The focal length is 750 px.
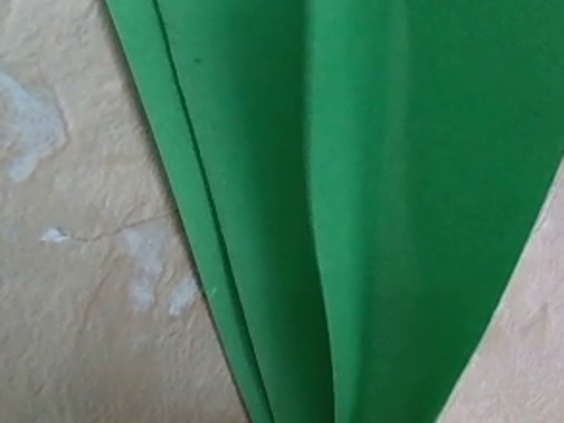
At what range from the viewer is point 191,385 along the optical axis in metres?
0.084

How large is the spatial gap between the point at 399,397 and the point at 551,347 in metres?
0.042

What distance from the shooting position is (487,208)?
9.6 cm

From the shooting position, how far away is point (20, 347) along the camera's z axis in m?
0.074

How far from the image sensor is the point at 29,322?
7.4 centimetres

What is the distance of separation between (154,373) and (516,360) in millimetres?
64

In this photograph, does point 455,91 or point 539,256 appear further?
point 539,256

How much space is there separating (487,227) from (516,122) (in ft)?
0.047

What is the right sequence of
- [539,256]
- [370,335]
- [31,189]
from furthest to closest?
[539,256] > [370,335] > [31,189]

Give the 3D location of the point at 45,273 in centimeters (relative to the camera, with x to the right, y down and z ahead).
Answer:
(-2.2, 0.6, 7.5)

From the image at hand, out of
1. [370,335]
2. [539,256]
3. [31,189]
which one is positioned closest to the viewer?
[31,189]

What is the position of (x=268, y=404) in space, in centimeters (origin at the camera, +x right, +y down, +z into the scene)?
(-0.1, 2.3, 8.8)

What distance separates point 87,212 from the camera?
78mm

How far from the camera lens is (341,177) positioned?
9.5 centimetres

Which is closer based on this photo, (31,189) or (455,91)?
(31,189)

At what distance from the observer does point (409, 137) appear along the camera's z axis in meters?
0.099

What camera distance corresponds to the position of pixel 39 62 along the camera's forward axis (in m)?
0.077

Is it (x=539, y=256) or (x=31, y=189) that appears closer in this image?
(x=31, y=189)

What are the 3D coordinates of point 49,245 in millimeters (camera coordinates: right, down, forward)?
(-22, 3, 76)

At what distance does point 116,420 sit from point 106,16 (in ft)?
0.135

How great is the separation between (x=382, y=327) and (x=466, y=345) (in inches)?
0.46

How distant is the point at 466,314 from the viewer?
97 mm
